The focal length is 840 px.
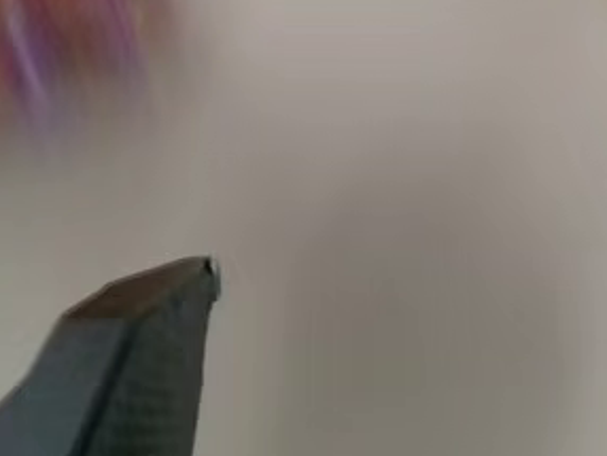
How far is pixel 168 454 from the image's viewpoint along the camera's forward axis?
8.5 cm

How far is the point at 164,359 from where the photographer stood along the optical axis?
0.084 meters

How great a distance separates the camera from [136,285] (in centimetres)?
9.2

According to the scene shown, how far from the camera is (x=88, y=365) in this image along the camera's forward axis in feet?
0.237

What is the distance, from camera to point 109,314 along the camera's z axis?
3.12 inches

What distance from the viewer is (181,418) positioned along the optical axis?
9.0 cm

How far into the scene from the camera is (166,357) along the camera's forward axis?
85mm
